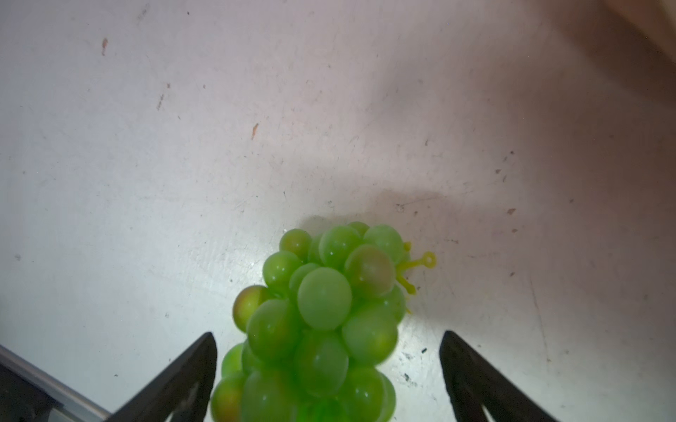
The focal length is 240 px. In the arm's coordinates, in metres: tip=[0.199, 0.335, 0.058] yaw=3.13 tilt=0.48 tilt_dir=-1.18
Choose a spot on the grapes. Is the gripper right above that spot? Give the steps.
Grapes: pixel (321, 320)
Going straight down, the gripper lands at: (323, 344)
Error right in the image ~ 0.004 m
Error up in the image ~ 0.018 m
Image right, in the arm's axes = (cos(yaw), sin(yaw)) = (cos(3.13), sin(3.13)) = (-1.000, 0.012)
Image up, in the arm's axes = (-sin(yaw), cos(yaw)) = (-0.012, -1.000)
Move = error right * image right + error up * image up = 0.004 * (-1.000, 0.012) + 0.018 * (-0.012, -1.000) = (-0.004, -0.018) m
Target = tip + move = (0.199, 0.335) + (-0.004, -0.018) = (0.195, 0.317) m
Distance to move = sqrt((-0.004)**2 + (-0.018)**2) = 0.018 m
Lined up (within 0.02 m)? 0.018 < 0.02, so yes
